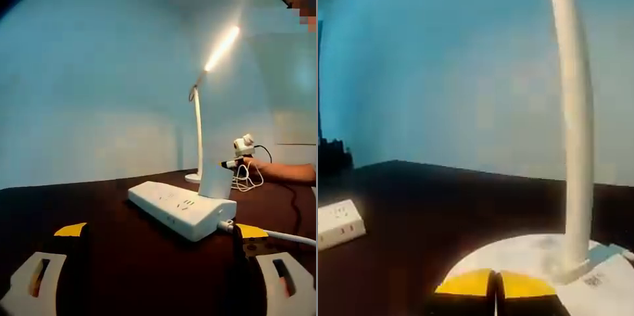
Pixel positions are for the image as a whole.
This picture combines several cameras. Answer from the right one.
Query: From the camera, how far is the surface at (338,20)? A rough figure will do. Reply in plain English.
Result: Around 143 cm.
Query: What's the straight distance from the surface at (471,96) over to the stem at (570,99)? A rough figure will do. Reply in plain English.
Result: I get 45 cm.
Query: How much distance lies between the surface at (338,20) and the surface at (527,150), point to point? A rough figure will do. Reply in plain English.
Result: It comes to 198 cm.
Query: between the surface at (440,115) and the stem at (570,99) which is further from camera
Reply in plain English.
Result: The surface at (440,115) is more distant.
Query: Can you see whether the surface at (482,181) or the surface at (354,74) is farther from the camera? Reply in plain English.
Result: I'd go with the surface at (354,74).
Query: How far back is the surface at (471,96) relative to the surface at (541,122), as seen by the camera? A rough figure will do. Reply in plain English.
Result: 11 cm farther.
